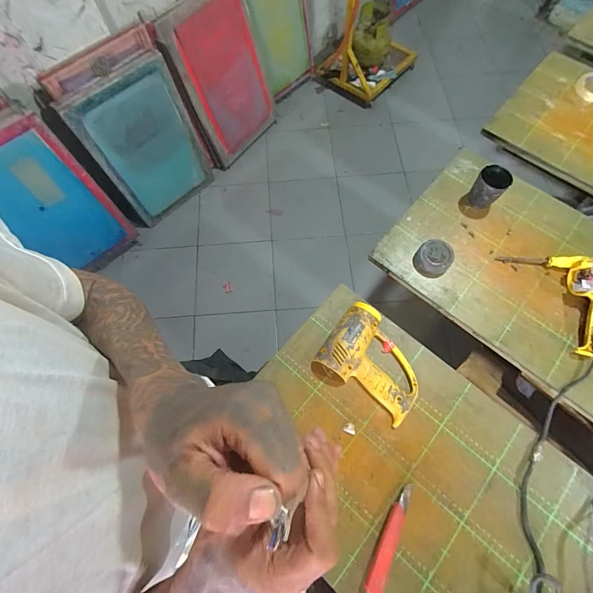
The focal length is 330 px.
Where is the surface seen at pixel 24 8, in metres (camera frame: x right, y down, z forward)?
(-0.891, -0.943, 1.079)

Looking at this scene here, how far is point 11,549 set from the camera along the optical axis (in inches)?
7.17

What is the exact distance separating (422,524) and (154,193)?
69.41 inches

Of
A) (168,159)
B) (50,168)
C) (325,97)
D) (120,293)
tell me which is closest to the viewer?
(120,293)

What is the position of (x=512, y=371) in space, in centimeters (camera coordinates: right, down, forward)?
(81.2, 28.3, 123.6)

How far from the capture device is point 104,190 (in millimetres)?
1480

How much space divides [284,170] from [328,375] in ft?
5.435

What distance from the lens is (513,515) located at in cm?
53.0

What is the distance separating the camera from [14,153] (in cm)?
115.8

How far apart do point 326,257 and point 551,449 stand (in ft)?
4.295

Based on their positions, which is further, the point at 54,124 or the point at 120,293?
the point at 54,124

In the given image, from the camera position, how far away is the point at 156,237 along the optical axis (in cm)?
178.2

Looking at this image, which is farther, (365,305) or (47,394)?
(365,305)

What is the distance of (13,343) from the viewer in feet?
0.746

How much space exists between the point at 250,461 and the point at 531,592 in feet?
1.916

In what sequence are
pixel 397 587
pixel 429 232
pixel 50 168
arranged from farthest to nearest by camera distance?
pixel 50 168 > pixel 429 232 > pixel 397 587

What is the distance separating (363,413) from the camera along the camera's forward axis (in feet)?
1.920

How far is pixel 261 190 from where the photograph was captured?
1928 millimetres

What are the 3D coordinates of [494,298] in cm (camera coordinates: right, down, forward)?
(40.4, 0.5, 67.1)

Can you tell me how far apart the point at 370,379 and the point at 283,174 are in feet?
5.466

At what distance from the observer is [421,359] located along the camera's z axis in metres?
0.622

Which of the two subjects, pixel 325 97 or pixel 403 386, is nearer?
pixel 403 386

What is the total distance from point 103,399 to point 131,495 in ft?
0.275
